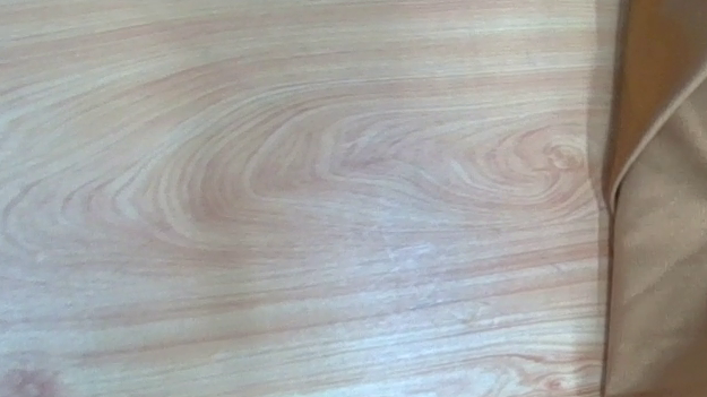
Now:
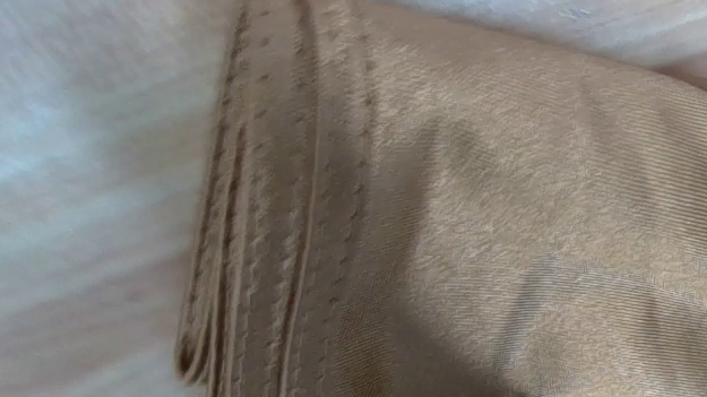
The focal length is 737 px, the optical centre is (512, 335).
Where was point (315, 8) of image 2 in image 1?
out of view
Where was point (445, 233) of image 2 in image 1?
out of view
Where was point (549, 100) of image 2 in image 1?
out of view
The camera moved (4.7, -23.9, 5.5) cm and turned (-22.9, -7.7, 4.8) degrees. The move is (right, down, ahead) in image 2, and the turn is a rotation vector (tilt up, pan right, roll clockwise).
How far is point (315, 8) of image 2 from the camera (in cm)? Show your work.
Match in image 1: out of view, so can't triangulate
Depth ≈ 10.2 cm
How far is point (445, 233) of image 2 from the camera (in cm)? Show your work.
Match in image 1: out of view, so can't triangulate
Depth ≈ 12.6 cm
